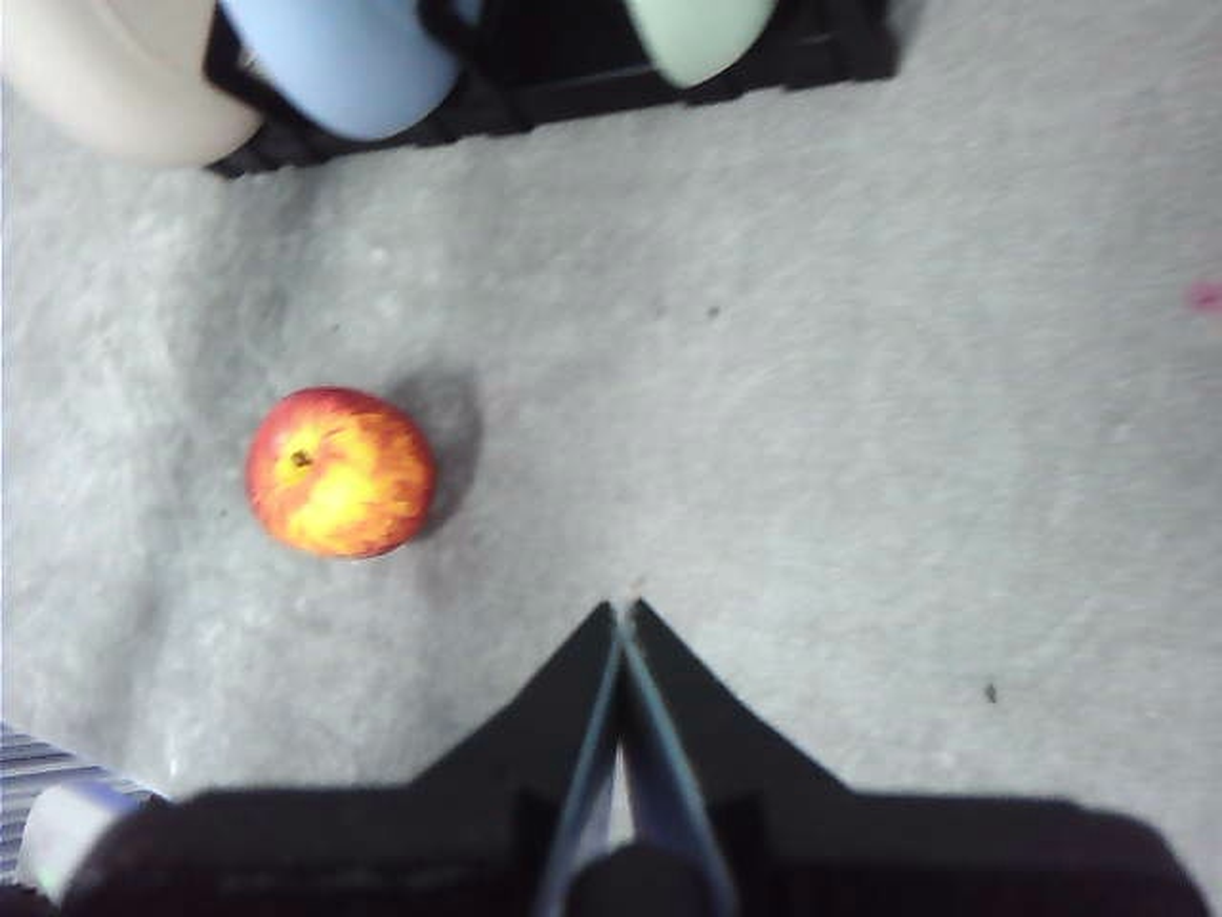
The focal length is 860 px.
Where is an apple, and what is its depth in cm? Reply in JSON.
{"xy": [340, 472], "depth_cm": 34.3}
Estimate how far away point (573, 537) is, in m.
0.35
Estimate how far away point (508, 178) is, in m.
0.40
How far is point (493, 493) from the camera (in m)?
0.38
